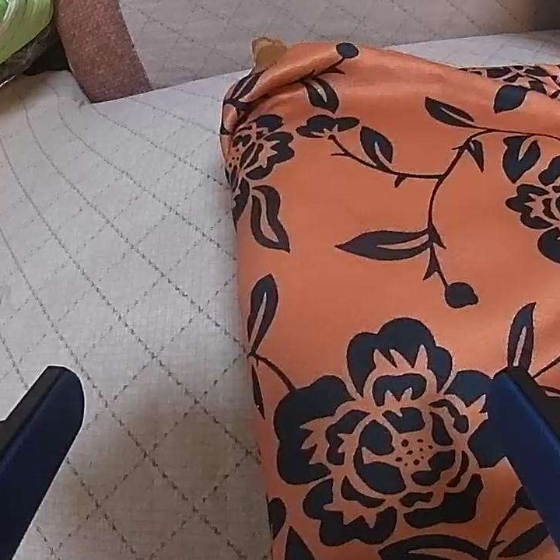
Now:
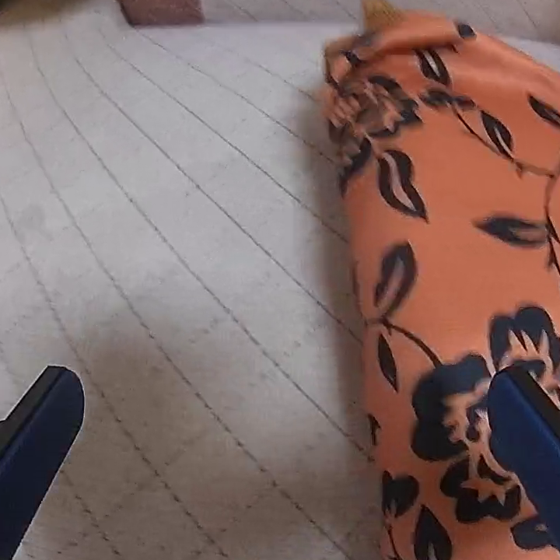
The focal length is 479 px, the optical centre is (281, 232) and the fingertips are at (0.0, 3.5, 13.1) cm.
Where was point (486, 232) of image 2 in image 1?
[352, 252]
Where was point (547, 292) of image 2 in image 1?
[426, 302]
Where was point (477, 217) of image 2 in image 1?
[344, 238]
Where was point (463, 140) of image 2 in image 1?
[336, 162]
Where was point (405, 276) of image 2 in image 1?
[268, 308]
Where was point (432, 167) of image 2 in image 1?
[299, 197]
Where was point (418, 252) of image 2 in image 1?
[280, 283]
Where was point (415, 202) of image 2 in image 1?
[279, 235]
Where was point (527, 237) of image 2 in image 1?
[402, 249]
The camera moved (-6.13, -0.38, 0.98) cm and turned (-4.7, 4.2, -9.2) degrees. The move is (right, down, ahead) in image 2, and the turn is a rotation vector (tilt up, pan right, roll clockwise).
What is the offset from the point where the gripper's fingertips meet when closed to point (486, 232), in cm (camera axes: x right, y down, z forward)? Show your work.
In image 1: (352, 252)
Lens distortion: too large to triangulate
Estimated depth: about 16.3 cm
Right of the camera: about 7.5 cm
Down from the camera: about 0.0 cm
From the fingertips = (right, down, depth) - fingertips = (7.5, 0.0, 16.3) - (0.0, 3.5, 13.1) = (7.5, -3.5, 3.2) cm
Would the fingertips close on that exact spot? no
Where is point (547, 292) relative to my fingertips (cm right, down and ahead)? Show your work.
In image 1: (426, 302)
Lens distortion: too large to triangulate
Estimated depth: about 15.2 cm
Right of the camera: about 9.6 cm
Down from the camera: about 2.2 cm
From the fingertips = (right, down, depth) - fingertips = (9.6, 2.2, 15.2) - (0.0, 3.5, 13.1) = (9.6, -1.3, 2.1) cm
Would the fingertips close on that exact spot? no
